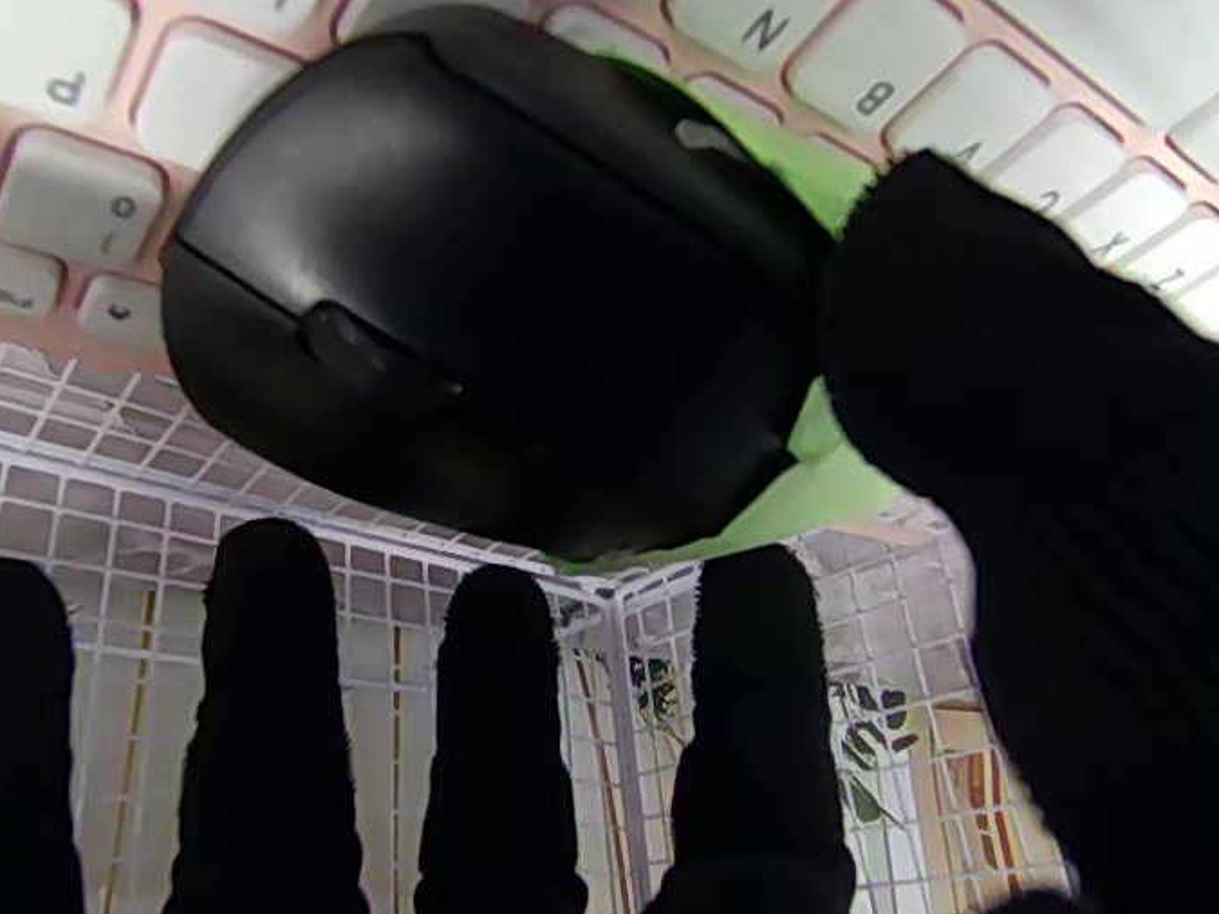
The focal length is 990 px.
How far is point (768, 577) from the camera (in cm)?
14.8
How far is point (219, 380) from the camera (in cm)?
11.0
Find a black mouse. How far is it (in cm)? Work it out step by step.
Pixel: (499, 264)
Edge pixels: (206, 168), (800, 405)
Size in the image = sqrt((800 - 206)^2 + (405 - 168)^2) = 640 px
Real size ≈ 6.6 cm
Depth = focal length * real size / size in the image = 990 * 6.6 / 640 = 10.2 cm
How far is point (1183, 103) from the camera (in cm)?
12.2
